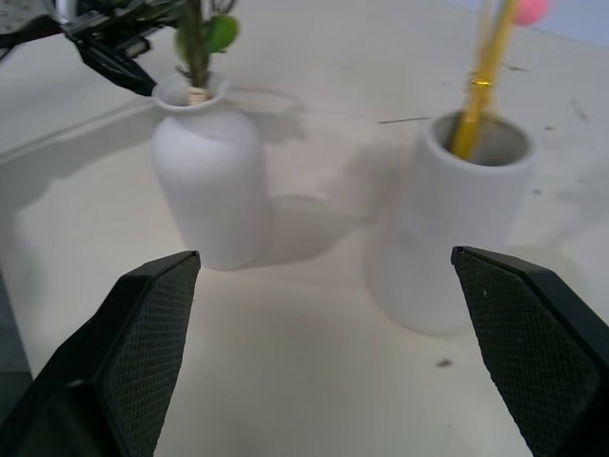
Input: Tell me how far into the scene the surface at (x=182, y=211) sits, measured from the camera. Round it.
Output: Somewhere near 26 cm.
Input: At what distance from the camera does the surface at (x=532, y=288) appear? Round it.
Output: I'd estimate 7 cm.
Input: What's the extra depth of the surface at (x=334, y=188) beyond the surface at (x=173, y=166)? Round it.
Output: The surface at (x=334, y=188) is 13 cm farther back.
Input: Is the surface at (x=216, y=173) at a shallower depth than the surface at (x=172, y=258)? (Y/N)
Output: N
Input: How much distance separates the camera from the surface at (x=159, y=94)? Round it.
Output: I'd say 22 cm.
